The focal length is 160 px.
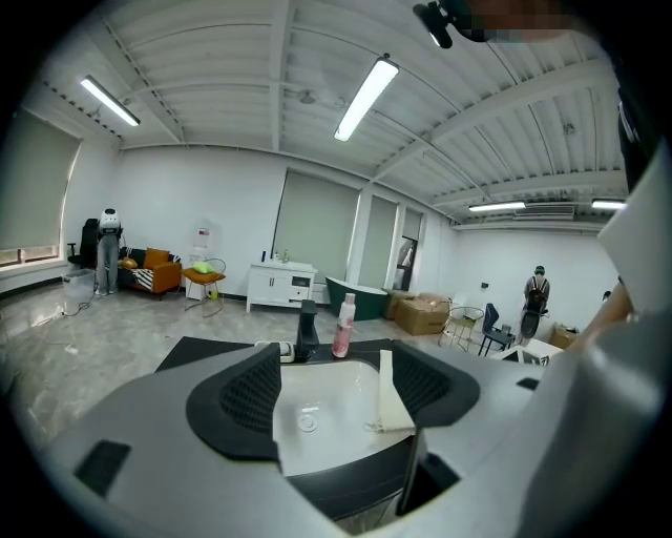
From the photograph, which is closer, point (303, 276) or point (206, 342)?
point (206, 342)

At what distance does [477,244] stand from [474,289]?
4.033ft

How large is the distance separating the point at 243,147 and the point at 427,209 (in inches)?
168.50

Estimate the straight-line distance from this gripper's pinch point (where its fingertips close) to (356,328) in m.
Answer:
2.468

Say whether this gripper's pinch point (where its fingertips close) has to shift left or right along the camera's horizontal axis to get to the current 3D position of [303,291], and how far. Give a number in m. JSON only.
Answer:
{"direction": "left", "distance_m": 0.511}

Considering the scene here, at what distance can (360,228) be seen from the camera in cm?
317.4

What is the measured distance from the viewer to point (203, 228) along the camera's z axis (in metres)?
2.069

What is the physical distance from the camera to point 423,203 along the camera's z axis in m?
3.304

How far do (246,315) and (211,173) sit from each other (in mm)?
2538

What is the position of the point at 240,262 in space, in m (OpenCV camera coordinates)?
(-1.652, -0.109, 2.515)

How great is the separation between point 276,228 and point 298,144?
1550 millimetres

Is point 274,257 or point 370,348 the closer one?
point 370,348

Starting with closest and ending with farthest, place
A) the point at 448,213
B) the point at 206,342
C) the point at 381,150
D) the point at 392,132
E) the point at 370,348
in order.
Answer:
the point at 206,342 → the point at 370,348 → the point at 392,132 → the point at 381,150 → the point at 448,213

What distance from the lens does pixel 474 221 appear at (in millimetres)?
3508

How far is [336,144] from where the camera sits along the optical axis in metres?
2.203

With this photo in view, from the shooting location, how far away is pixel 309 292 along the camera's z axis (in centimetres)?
247.2

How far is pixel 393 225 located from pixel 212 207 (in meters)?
3.695

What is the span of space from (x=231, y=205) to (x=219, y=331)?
2.059 m

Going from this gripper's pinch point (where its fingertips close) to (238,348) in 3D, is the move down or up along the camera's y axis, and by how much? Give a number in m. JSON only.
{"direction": "down", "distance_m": 0.201}

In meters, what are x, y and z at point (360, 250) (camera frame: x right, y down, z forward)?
(0.509, -0.368, 3.227)

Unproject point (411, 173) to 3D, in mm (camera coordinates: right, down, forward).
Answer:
(1443, -1820, 2616)

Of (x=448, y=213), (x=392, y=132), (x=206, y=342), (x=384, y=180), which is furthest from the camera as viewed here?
(x=448, y=213)

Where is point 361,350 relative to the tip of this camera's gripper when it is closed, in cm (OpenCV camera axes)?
(8.8, 25.4, 44.0)

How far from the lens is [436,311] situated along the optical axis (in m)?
2.354

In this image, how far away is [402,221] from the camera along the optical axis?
3.489 meters

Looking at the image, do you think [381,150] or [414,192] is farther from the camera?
[414,192]

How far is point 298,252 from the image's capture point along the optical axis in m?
2.934
